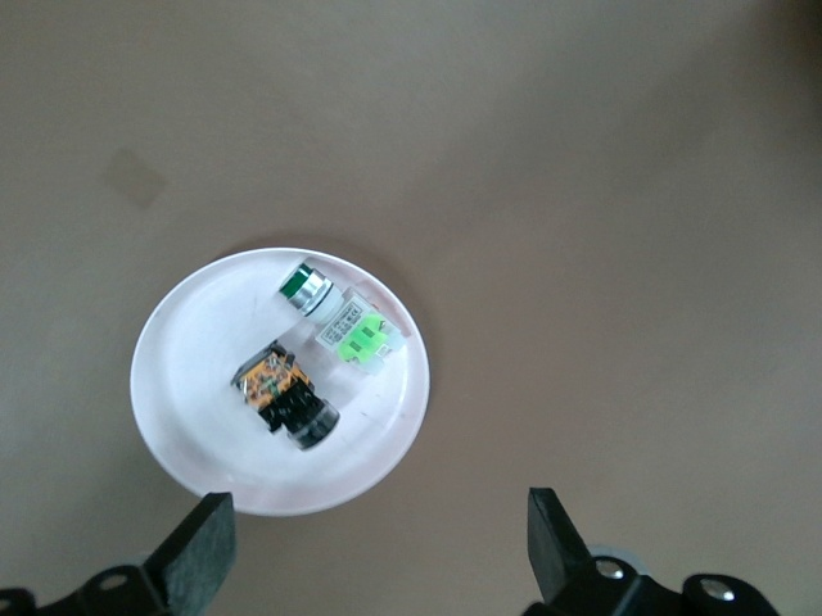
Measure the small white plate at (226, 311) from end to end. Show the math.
Real span ≈ 18.7 cm
Edge pixels: (131, 381), (428, 381)
Apparent span = 428 - 131 = 297 px
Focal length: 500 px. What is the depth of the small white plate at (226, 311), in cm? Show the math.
Depth = focal length × real span / apparent span = 500 × 18.7 / 297 = 31.5 cm
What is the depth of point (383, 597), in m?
0.396
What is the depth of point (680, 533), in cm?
43.9
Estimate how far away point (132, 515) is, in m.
0.337
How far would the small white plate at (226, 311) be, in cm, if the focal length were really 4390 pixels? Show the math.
Depth = focal length × real span / apparent span = 4390 × 18.7 / 297 = 276.4 cm
